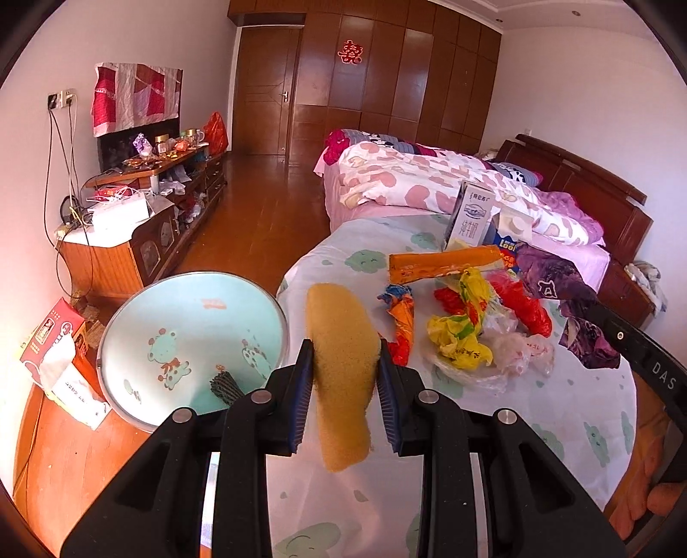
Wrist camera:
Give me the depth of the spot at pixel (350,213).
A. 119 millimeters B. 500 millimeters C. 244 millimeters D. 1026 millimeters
D

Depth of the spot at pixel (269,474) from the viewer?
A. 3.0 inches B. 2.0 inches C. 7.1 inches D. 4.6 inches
C

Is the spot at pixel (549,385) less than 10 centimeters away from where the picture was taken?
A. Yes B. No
B

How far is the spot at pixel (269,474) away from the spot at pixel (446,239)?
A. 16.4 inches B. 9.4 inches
A

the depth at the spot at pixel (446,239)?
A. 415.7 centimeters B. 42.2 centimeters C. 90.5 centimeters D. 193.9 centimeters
B

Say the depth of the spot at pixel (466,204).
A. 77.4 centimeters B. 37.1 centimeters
B

